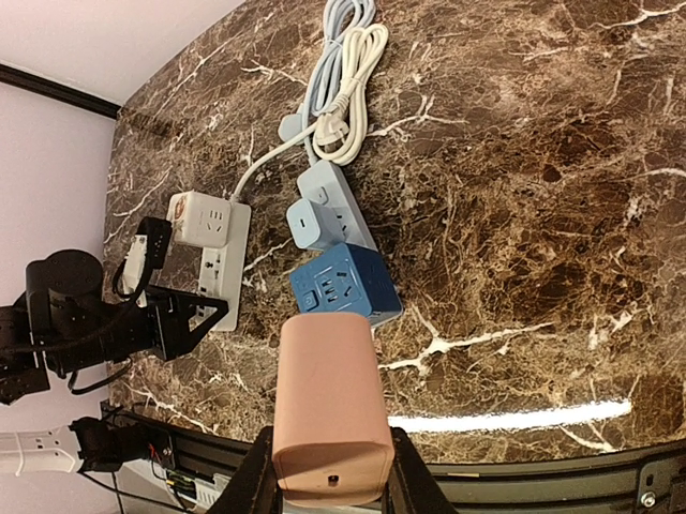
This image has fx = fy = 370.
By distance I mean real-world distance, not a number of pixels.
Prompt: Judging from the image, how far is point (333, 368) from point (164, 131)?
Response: 66.0 cm.

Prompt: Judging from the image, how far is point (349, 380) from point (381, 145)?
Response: 31.4 cm.

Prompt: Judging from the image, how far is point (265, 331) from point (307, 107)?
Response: 26.0 cm.

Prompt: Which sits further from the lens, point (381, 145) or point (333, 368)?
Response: Point (381, 145).

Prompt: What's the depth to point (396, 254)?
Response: 34.0 cm.

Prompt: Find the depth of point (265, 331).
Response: 41.6 cm.

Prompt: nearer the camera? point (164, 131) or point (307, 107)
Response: Point (307, 107).

